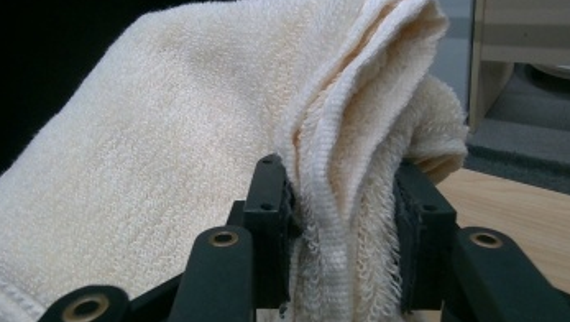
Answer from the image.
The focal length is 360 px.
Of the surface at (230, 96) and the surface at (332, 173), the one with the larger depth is the surface at (230, 96).
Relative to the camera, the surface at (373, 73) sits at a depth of 0.080 m.
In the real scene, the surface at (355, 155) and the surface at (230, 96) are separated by 0.045 m, point to point.
